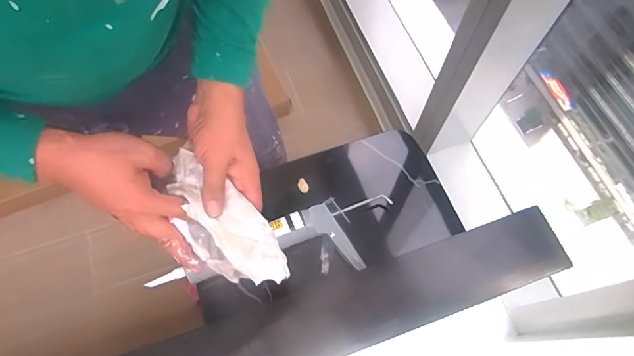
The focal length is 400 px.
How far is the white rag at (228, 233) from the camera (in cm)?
44.9
